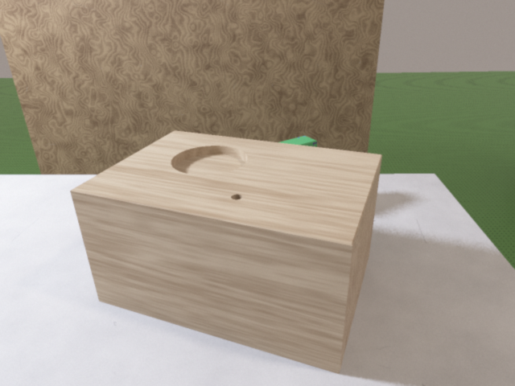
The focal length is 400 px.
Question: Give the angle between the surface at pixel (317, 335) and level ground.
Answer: About 90 deg.

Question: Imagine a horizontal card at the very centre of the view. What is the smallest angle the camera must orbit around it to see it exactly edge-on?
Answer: About 27 deg.

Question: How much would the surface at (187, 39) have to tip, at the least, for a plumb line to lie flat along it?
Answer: About 0 deg.

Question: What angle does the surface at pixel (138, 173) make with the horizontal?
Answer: About 0 deg.

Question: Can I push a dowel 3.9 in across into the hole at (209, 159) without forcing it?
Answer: No.

